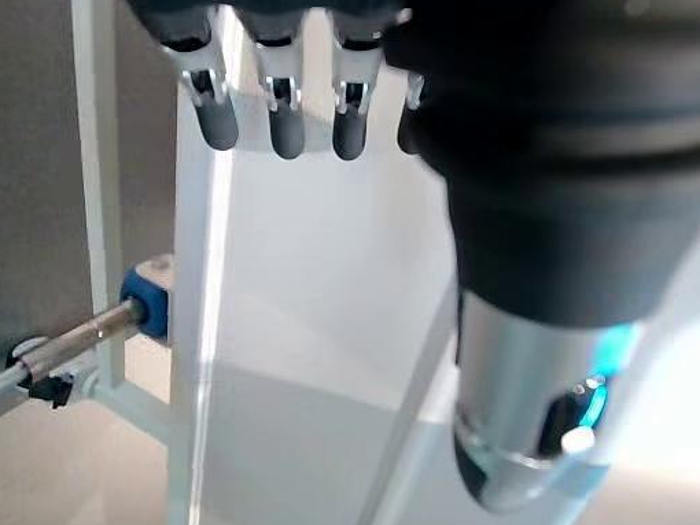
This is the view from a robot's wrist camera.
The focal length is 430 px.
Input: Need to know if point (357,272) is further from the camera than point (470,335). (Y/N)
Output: Y
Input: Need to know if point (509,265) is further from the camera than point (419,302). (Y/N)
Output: N
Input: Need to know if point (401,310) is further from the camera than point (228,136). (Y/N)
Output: Y
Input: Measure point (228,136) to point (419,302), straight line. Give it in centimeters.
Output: approximately 11.5 cm
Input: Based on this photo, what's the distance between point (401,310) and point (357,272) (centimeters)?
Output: approximately 3.0 cm
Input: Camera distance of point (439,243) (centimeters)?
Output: approximately 19.9 cm
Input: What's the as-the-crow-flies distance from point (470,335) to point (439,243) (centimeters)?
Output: approximately 12.6 cm
